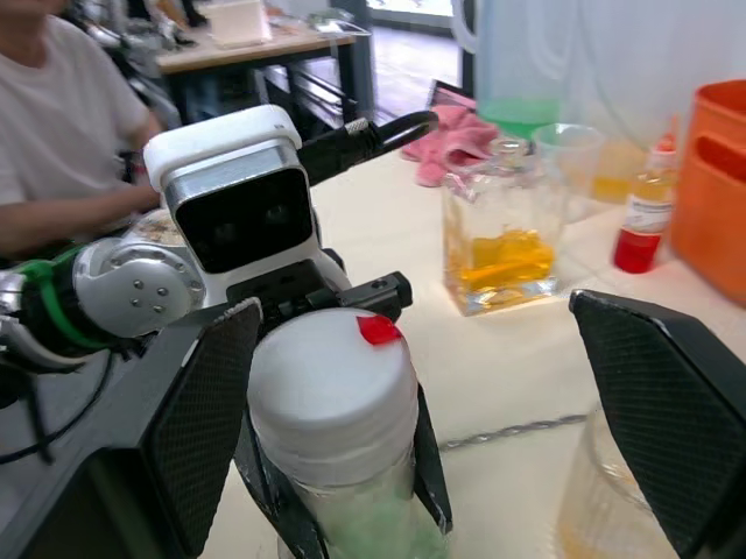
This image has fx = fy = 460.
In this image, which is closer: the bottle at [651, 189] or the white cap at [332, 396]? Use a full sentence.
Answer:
Depth-wise, of the bottle at [651, 189] and the white cap at [332, 396], the nearer is the white cap.
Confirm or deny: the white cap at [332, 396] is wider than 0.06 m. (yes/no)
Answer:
no
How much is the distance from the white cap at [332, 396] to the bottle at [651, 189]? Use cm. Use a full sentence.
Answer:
From the white cap at [332, 396] to the bottle at [651, 189] it is 40.6 cm.
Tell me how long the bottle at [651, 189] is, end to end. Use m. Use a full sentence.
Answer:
The overall length of the bottle at [651, 189] works out to 0.131 m.
